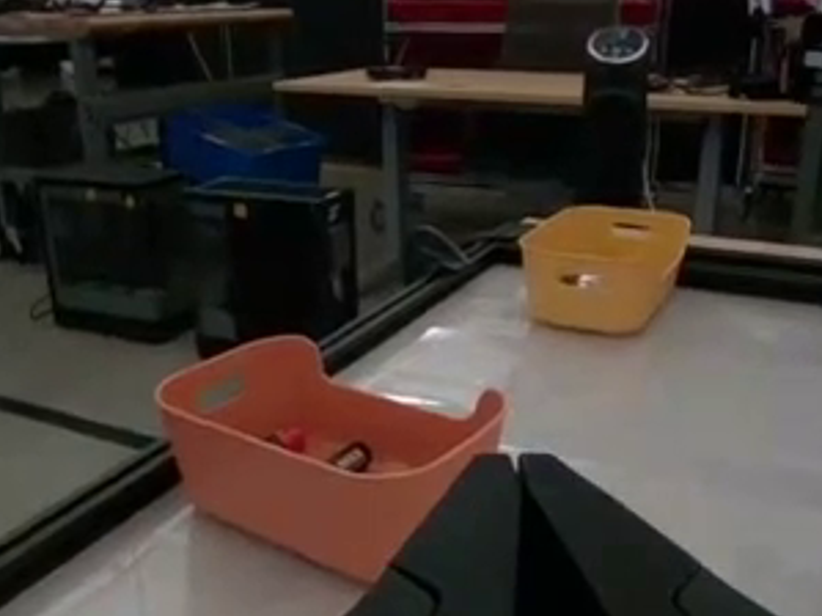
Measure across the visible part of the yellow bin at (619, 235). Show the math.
Actual span ≈ 10.8 cm
Opposite edges: (524, 262), (675, 276)
Apparent span = sqrt((675 - 524)^2 + (276 - 262)^2) = 152 px
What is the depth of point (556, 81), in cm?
325.1
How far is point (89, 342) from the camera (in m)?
2.911
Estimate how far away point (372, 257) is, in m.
3.651
